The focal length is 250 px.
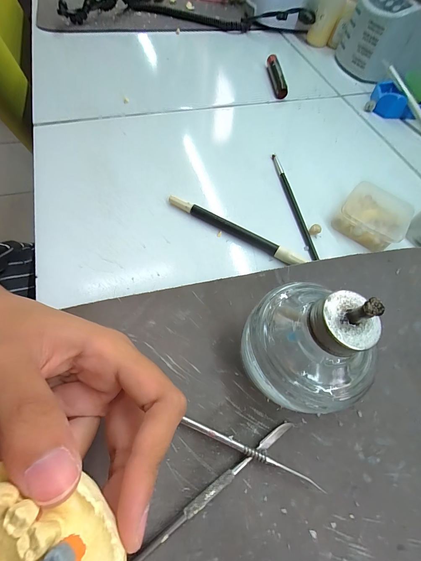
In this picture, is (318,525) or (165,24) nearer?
(318,525)

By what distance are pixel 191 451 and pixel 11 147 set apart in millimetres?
1812

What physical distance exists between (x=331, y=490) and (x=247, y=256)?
0.530ft

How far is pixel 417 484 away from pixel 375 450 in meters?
0.025

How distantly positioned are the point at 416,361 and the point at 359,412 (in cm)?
6.0

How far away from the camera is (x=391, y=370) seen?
174mm

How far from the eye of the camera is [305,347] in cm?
13.1

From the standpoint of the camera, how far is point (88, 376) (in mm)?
118

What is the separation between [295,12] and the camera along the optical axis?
38.3 cm

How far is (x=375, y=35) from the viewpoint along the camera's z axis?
329 mm

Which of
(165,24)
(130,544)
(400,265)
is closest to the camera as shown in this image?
(130,544)

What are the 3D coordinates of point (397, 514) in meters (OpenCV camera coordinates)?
(0.102, 0.127, 0.138)

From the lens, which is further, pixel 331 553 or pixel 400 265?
pixel 400 265

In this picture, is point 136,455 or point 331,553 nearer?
point 136,455

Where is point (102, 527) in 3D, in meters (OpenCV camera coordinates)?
(-0.033, 0.077, 0.079)

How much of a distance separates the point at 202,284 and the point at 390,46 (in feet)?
1.347

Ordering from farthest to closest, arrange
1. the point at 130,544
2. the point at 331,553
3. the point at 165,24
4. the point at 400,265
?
the point at 165,24 > the point at 400,265 > the point at 331,553 > the point at 130,544

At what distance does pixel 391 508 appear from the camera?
0.139 metres

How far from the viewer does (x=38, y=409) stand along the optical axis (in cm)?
8.3

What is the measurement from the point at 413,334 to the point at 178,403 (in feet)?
0.613

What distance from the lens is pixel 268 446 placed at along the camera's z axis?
0.493 feet

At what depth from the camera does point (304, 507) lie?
139mm

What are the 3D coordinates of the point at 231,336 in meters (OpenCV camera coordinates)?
(0.015, 0.040, 0.182)
